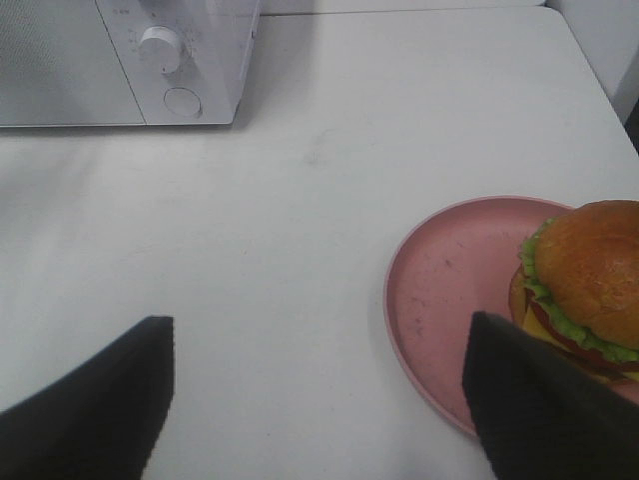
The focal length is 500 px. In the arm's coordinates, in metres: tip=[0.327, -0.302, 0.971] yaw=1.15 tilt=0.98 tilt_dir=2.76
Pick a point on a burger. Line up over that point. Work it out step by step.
Burger: at (589, 281)
Going straight down, the gripper lands: below the image
Gap right in the image ≈ 0.139 m
Gap up in the image ≈ 0.082 m
Image right, in the arm's axes = (cos(yaw), sin(yaw)) = (cos(1.15), sin(1.15)) = (0.408, 0.913)
Image up, in the arm's axes = (-sin(yaw), cos(yaw)) = (-0.913, 0.408)
Move = gap right × image right + gap up × image up = 0.139 × (0.408, 0.913) + 0.082 × (-0.913, 0.408) = (-0.018, 0.160) m
New position = tip + move = (0.327, -0.302) + (-0.018, 0.160) = (0.309, -0.142) m
Distance to move = √((-0.018)² + 0.160²) = 0.161 m
Lined up already (within 0.02 m)? 0.161 ≥ 0.02, so no
